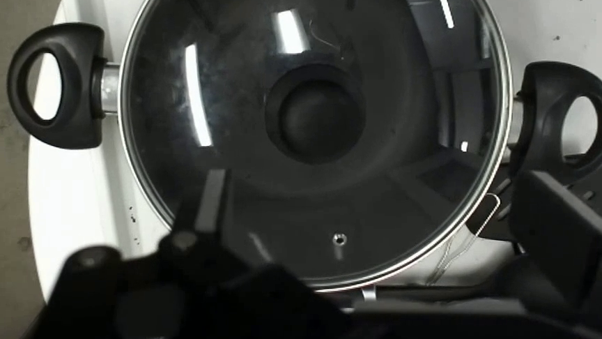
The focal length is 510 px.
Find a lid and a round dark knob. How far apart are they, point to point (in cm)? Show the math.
Lid: pixel (318, 81), depth ≈ 28.2 cm
Round dark knob: pixel (320, 113), depth ≈ 27.9 cm
Offset in the image plane ≈ 1.8 cm
Depth offset = 28.2 - 27.9 = 0.3 cm
Straight-line distance = sqrt(offset in the image plane^2 + depth offset^2) = sqrt(1.8^2 + 0.3^2) = 1.8 cm
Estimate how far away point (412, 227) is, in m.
0.360
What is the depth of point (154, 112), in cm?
34.1
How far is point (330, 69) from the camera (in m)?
0.290
